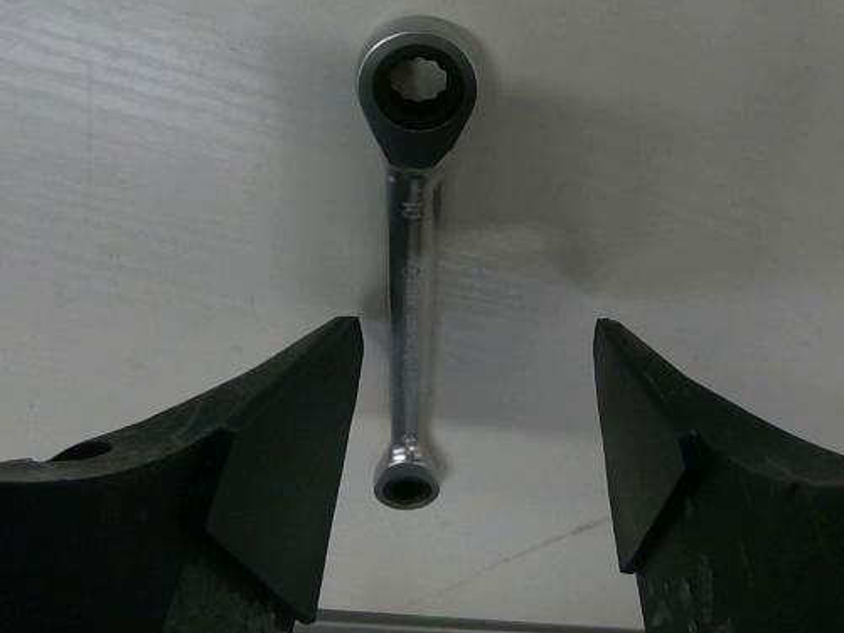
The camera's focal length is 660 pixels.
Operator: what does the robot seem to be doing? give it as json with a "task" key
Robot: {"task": "reaching to pick up a wrench"}
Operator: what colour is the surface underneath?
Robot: off-white or light grey
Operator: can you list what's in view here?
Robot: a metal wrench with a ring at one end and a small socket at the other, and two gripper jaws, over a flat surface.
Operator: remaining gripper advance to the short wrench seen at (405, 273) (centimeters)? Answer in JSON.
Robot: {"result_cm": 0.7}
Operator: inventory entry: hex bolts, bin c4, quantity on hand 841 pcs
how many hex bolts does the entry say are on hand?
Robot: 841 pcs
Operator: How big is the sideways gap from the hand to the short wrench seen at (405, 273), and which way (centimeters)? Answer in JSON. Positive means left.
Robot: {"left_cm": 1.5}
